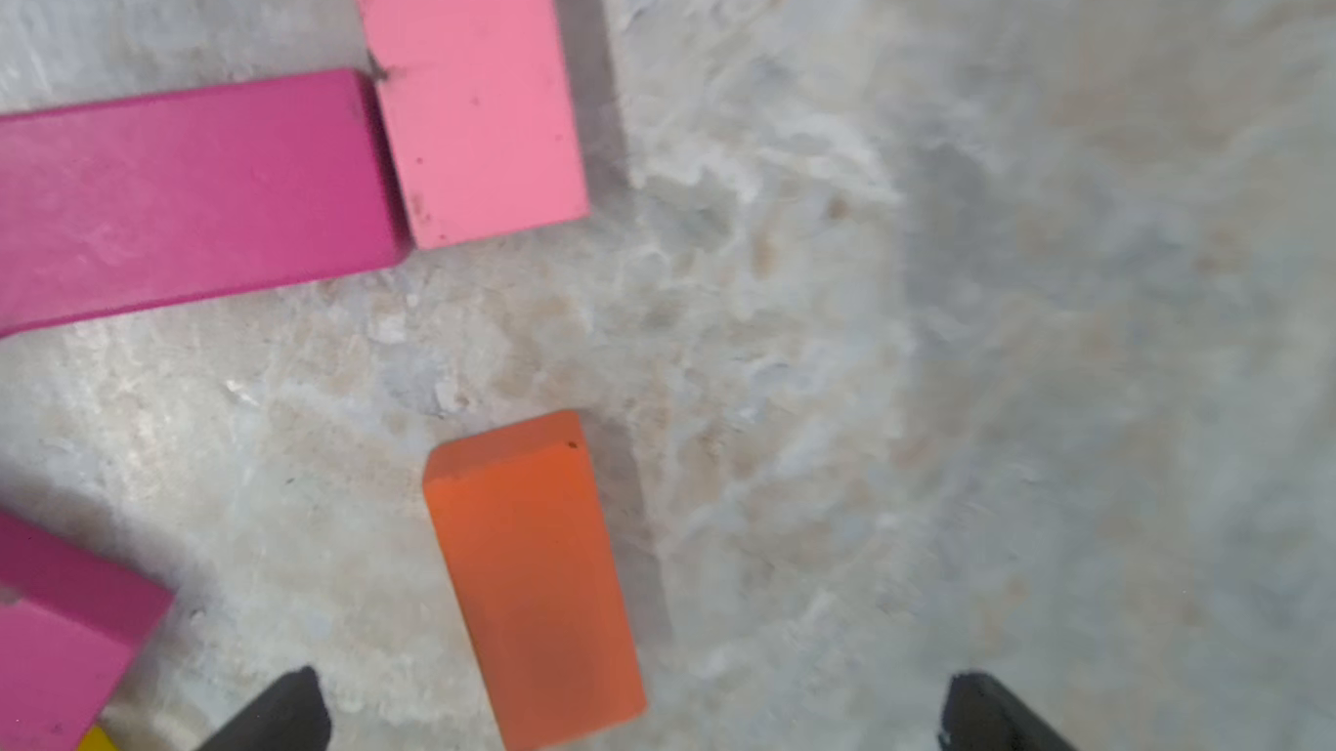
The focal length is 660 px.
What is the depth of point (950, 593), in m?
0.160
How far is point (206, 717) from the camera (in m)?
0.133
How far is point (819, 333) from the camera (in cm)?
13.6
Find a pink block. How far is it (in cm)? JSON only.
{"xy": [451, 7], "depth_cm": 9.5}
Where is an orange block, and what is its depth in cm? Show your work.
Location: (534, 583)
Edge pixels: (494, 430), (582, 737)
Size in pixels = √((582 − 494)² + (737 − 430)²) = 319 px
Actual size ≈ 6.2 cm
Distance from the camera = focal length × actual size ÷ size in pixels = 660 × 6.2 ÷ 319 = 12.8 cm
